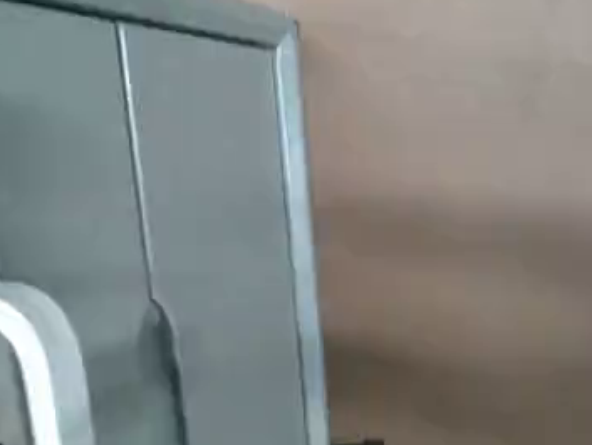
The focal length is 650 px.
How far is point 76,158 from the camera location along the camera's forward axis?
19.6 cm

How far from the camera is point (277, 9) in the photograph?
0.371 meters

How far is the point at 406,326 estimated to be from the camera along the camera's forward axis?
0.377 meters

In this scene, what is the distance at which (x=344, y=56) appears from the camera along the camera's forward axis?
1.193 feet

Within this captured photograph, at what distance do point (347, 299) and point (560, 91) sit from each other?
0.511 ft

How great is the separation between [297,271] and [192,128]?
0.136 metres

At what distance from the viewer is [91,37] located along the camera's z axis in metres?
0.204

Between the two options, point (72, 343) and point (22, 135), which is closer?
point (72, 343)

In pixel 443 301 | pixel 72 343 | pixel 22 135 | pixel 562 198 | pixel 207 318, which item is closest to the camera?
pixel 72 343

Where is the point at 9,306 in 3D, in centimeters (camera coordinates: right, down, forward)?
(-6.2, 1.8, 13.5)

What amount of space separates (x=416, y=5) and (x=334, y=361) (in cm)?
20.5

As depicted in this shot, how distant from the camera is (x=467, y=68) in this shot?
34.5 centimetres

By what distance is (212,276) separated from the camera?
28.1 centimetres

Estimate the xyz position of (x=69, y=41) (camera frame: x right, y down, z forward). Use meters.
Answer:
(-0.069, -0.055, 0.194)

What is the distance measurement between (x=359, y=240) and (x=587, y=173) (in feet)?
0.393

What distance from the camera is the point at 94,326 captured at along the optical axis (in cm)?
20.2

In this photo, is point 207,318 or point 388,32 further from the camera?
point 388,32

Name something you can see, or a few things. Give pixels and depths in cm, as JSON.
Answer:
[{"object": "handle", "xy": [29, 365], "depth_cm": 13.4}, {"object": "cut-out notch", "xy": [173, 432], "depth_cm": 24.6}]
